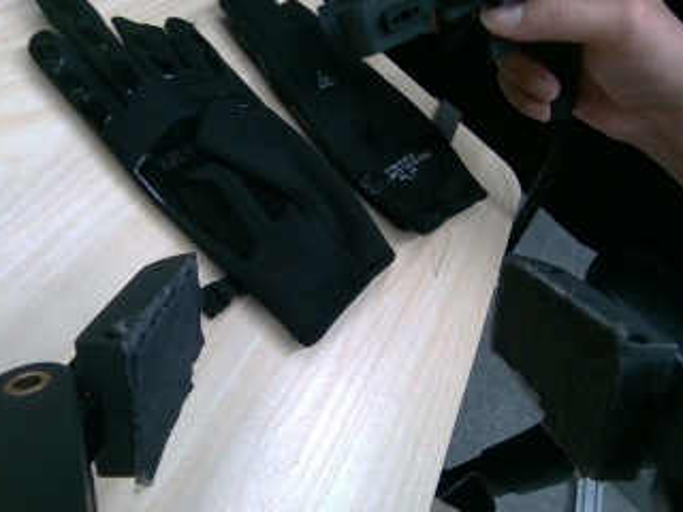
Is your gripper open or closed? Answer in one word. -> Open
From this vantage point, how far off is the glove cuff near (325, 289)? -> 214 mm
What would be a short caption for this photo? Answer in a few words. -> Black gloves on a wooden table
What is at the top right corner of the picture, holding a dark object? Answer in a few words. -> A person's hand
